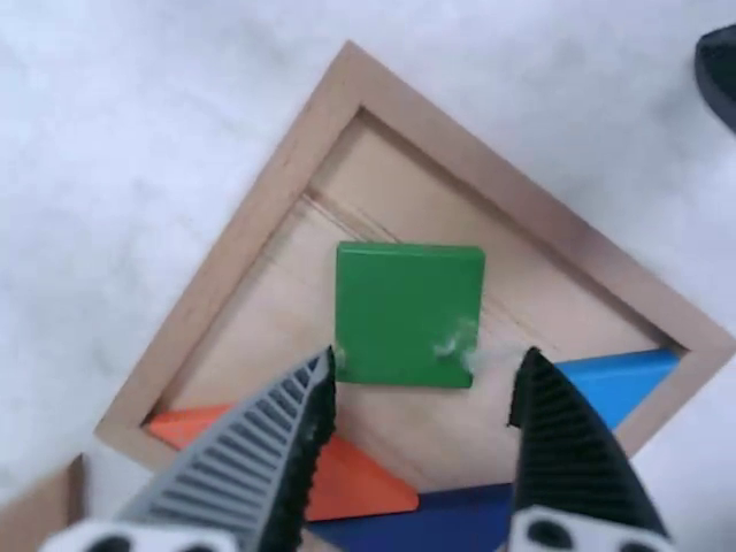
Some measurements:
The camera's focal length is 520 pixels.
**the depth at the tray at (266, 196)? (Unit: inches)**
5 in

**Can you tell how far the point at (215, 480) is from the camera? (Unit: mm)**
87 mm

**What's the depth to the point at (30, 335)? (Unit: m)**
0.15 m

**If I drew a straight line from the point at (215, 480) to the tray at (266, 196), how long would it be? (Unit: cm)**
7 cm

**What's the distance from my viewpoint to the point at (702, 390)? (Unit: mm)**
144 mm

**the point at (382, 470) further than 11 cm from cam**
Yes

